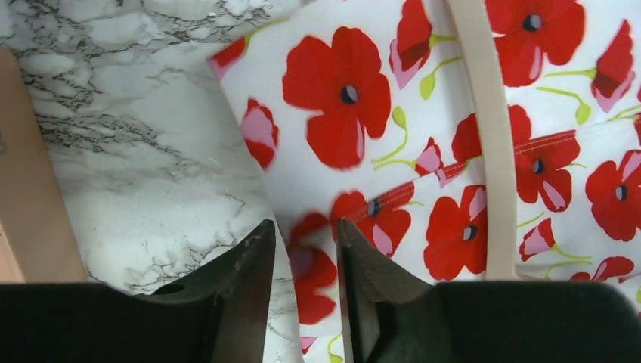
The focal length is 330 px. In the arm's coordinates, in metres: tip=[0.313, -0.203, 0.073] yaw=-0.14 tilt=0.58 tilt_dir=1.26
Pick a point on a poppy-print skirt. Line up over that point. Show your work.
Poppy-print skirt: pixel (343, 79)
Where the gripper would land: (303, 205)
Gap right in the image ~ 0.023 m
Gap up in the image ~ 0.065 m
Image right, in the arm's axes = (cos(yaw), sin(yaw)) = (cos(-0.14), sin(-0.14)) = (0.990, -0.140)
Image up, in the arm's axes = (-sin(yaw), cos(yaw)) = (0.140, 0.990)
Move = gap right * image right + gap up * image up = 0.023 * (0.990, -0.140) + 0.065 * (0.140, 0.990) = (0.032, 0.061) m
Target = tip + move = (0.313, -0.203) + (0.032, 0.061) = (0.345, -0.142) m
Distance to move = sqrt(0.032**2 + 0.061**2) = 0.069 m
Lined up before the move (within 0.02 m)? 0.069 >= 0.02, so no
